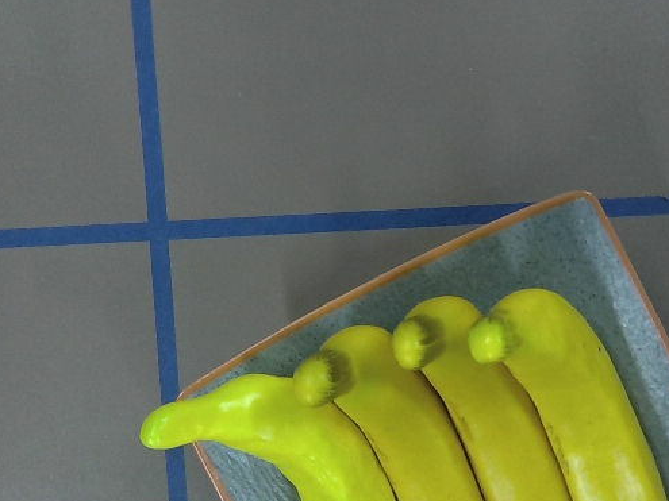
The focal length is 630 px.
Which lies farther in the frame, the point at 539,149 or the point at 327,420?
the point at 539,149

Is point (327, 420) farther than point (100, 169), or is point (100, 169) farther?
point (100, 169)

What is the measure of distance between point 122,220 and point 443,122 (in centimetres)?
17.9

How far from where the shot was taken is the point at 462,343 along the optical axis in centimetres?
24.4

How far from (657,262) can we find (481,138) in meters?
0.117

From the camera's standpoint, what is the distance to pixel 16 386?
0.346 metres

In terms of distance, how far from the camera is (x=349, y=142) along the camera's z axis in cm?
33.5

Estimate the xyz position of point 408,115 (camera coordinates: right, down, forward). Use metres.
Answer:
(0.039, -0.071, 0.334)

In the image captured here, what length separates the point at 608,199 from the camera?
13.07 inches

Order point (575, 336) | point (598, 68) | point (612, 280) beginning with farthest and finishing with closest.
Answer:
point (598, 68)
point (612, 280)
point (575, 336)

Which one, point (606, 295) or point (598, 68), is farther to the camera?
point (598, 68)

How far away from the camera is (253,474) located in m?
0.289

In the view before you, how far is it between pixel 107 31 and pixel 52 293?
142 mm

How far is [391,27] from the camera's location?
33.2 cm

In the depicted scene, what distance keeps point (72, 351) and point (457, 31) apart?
268 mm

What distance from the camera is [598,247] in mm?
273

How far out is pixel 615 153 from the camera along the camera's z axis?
0.331m

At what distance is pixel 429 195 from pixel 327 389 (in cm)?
14.9

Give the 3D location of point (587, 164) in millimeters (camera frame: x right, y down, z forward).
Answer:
(135, -46, 332)

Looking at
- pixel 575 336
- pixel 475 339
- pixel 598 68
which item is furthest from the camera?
pixel 598 68

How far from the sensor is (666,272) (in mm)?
333

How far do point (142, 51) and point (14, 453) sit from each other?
229 millimetres

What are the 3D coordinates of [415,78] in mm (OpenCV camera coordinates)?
(43, -90, 333)
